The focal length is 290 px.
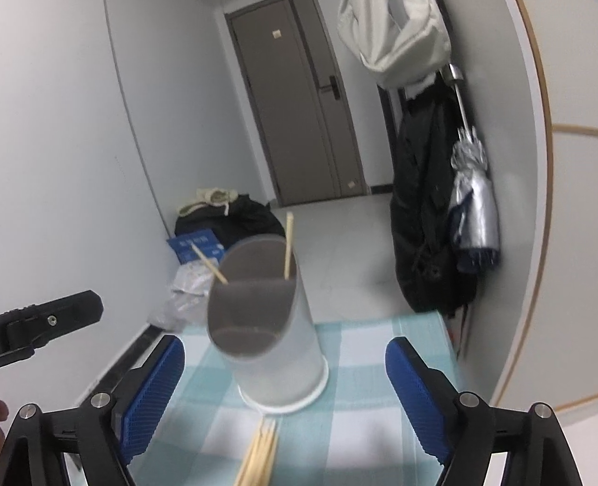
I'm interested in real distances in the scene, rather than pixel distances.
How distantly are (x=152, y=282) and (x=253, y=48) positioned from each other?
2.177m

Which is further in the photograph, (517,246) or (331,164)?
(331,164)

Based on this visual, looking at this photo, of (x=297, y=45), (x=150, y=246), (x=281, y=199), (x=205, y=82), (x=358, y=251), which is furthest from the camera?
(x=281, y=199)

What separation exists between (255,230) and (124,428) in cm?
139.0

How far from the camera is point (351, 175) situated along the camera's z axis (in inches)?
98.22

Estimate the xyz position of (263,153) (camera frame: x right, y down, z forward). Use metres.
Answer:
(-0.323, -0.835, 2.572)

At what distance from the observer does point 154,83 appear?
1.349m

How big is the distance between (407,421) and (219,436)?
212mm

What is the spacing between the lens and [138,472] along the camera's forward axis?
0.216m

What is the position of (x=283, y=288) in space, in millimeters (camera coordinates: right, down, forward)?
(-15, 45, 284)

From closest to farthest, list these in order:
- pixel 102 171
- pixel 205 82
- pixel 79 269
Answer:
pixel 79 269, pixel 102 171, pixel 205 82

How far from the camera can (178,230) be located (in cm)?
141.5

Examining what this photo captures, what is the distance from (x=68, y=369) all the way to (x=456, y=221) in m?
1.252

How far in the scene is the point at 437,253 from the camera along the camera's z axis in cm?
45.9

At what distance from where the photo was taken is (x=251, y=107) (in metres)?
2.400

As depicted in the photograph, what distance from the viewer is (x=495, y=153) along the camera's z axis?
34.4 centimetres

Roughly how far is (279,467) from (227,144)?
2.214m

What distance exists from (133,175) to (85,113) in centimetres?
40.3

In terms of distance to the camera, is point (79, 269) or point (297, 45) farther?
point (297, 45)

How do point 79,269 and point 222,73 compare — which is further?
point 222,73

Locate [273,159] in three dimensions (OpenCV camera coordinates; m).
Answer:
(-0.231, -0.781, 2.617)

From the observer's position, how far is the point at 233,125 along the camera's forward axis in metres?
2.238

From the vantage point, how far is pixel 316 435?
253 millimetres
